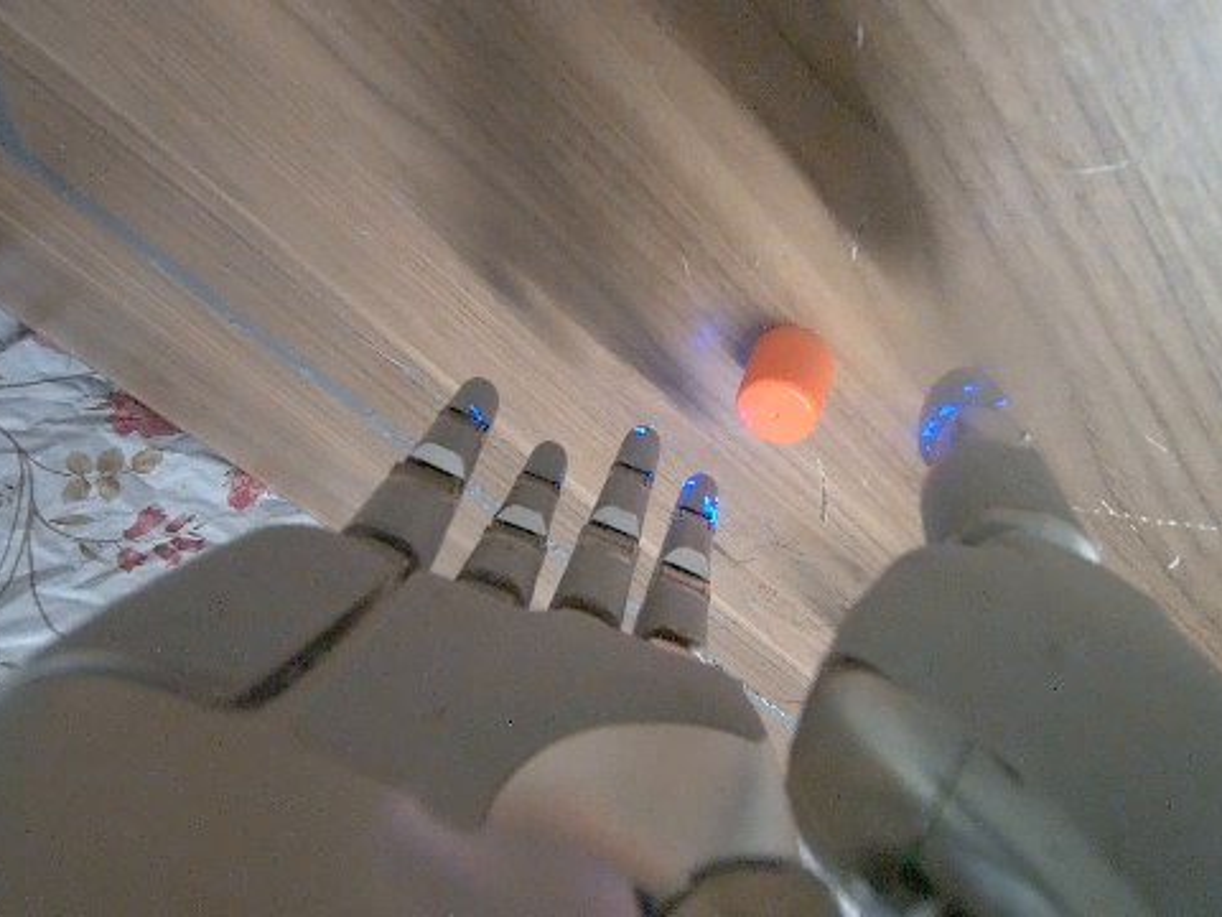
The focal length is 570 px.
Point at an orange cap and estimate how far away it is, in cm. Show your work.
Location: (780, 393)
Endpoints: (746, 371), (823, 397)
Apparent size = sqrt((823 - 746)**2 + (397 - 371)**2) = 81 px
Physical size ~ 2.4 cm
Depth = focal length * physical size / apparent size = 570 * 2.4 / 81 = 16.9 cm
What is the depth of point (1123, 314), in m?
0.142
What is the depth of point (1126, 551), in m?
0.195
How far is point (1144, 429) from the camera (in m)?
0.161
